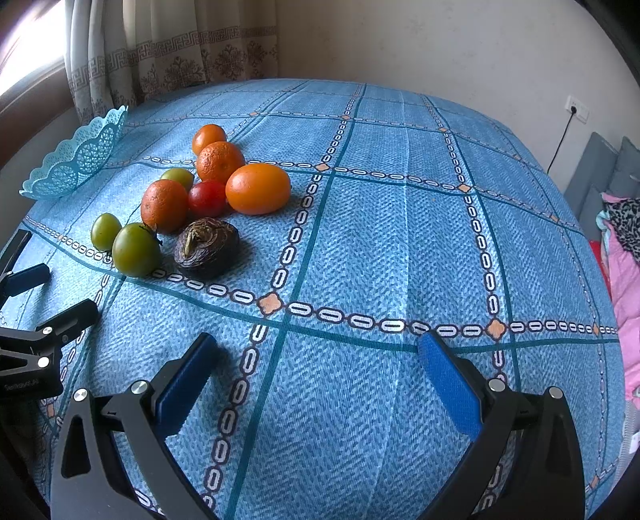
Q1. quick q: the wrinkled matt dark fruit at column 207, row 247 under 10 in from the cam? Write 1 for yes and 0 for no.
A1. 1

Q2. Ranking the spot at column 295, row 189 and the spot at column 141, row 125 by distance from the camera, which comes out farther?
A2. The spot at column 141, row 125, it's more distant.

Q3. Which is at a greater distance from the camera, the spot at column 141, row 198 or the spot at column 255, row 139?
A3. The spot at column 255, row 139 is the farther one.

